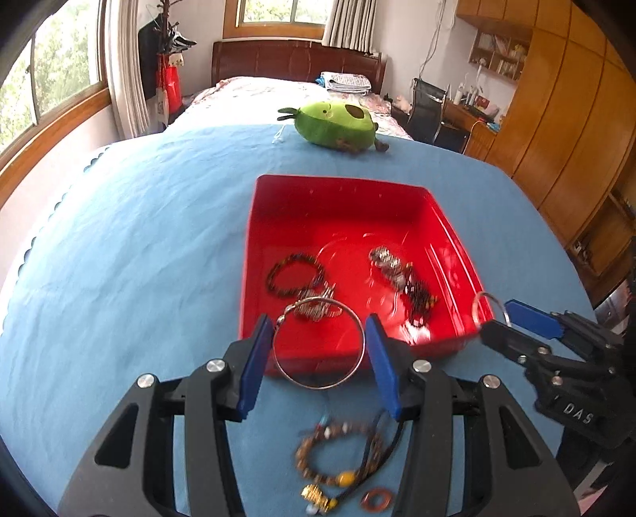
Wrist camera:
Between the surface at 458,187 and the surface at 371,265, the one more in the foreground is the surface at 371,265.
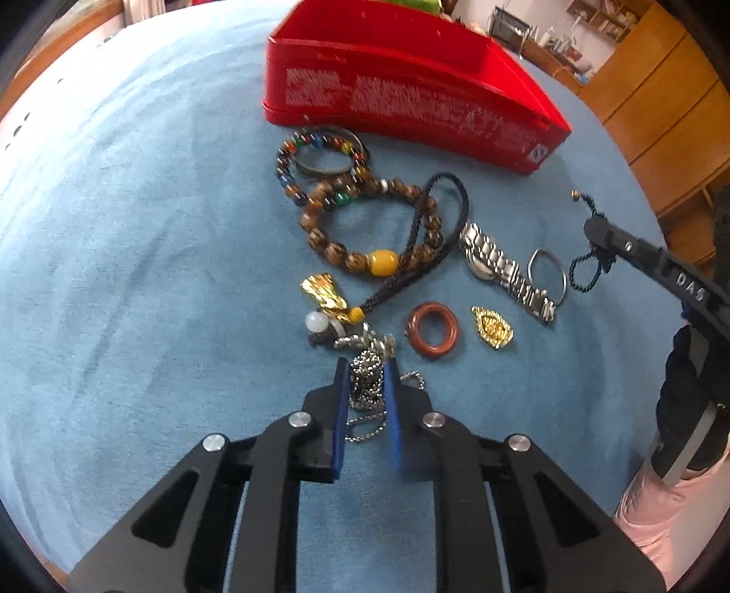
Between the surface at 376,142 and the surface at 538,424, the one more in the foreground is the surface at 538,424.
